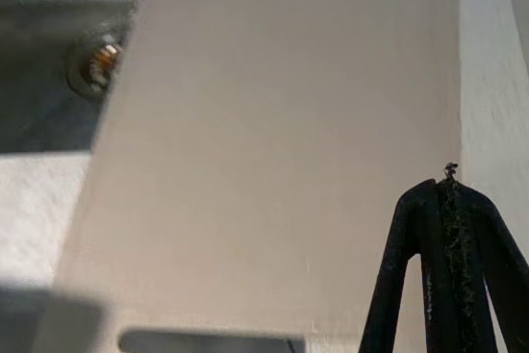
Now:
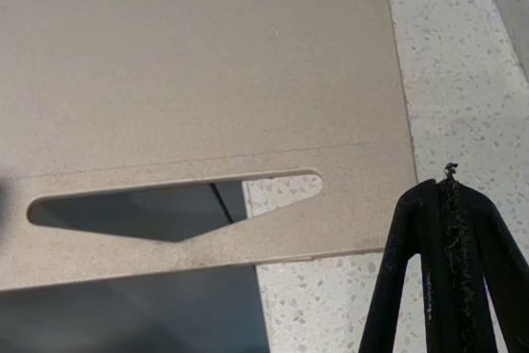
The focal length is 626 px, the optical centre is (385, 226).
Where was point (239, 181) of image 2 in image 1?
[303, 340]
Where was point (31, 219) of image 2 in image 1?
[120, 346]
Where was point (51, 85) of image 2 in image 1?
[156, 221]
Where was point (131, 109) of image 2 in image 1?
[220, 255]
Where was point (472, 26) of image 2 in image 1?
out of view
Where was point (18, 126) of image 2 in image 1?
[123, 256]
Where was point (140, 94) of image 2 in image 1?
[230, 242]
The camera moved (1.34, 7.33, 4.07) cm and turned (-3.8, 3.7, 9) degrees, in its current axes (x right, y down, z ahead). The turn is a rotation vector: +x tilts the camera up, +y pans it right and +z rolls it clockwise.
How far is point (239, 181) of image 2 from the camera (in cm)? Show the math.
Same point in image 1: (303, 340)
Lens distortion: small
Corrected for the turn = (303, 340) rotated by (3.8, -3.7, -9) degrees = (278, 313)
Disparity in y = 313 - 181 = 132 px
Pixels from centre = 313 - 226 = 87 px
Depth = (focal length * move down - pixels from centre * move ahead) / disparity = (626 * 7.33 - 87 * 4.07) / 132 = (4588.58 - 354.09) / 132 = 4234.49 / 132 = 32.1 cm
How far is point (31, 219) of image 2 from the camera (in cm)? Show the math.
Same point in image 1: (120, 346)
Lens distortion: small
Corrected for the turn = (120, 346) rotated by (3.8, -3.7, -9) degrees = (94, 350)
Disparity in y = 350 - 219 = 131 px
Pixels from centre = 350 - 226 = 124 px
Depth = (focal length * move down - pixels from centre * move ahead) / disparity = (626 * 7.33 - 124 * 4.07) / 131 = (4588.58 - 504.68) / 131 = 4083.9 / 131 = 31.2 cm
